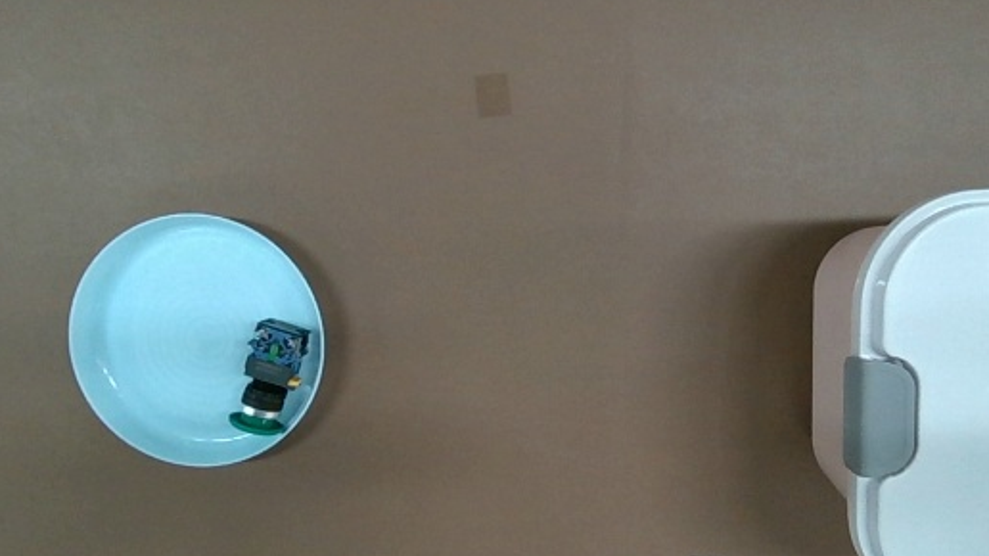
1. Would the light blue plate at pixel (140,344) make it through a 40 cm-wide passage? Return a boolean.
true
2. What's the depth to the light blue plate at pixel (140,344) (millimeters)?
547 mm
